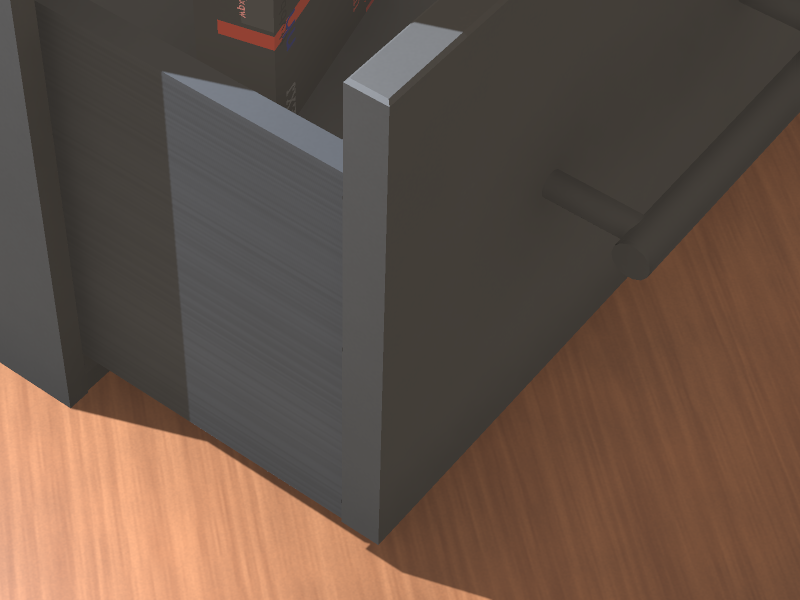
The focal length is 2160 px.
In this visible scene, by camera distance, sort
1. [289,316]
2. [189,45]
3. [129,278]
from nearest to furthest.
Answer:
[289,316] → [129,278] → [189,45]

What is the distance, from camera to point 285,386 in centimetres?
54.2

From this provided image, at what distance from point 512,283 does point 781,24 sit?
0.137m

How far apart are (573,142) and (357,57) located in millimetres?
159

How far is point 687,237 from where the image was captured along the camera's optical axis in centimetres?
64.6

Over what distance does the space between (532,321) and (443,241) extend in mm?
82

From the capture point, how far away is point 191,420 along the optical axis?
1.921 feet

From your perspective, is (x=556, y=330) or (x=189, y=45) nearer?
(x=556, y=330)

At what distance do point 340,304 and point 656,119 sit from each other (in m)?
0.122

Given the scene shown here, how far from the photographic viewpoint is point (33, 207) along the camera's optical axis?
1.771ft

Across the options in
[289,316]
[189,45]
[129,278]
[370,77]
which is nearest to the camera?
[370,77]

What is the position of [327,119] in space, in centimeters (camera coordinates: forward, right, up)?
(66.1, -2.2, 5.5)

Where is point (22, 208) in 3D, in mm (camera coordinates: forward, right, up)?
(544, -95, 23)

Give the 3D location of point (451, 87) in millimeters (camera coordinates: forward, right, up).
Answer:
(462, 11, 45)

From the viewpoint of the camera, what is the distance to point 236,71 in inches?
25.03

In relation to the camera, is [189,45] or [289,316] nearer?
[289,316]

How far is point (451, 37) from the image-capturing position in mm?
455

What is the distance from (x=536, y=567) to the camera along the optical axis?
0.566m

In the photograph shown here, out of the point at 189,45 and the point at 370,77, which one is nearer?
the point at 370,77

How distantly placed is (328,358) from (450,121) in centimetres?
7.9

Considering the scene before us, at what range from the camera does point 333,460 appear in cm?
55.0

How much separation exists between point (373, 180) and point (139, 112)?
74 mm

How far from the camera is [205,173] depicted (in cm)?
50.5
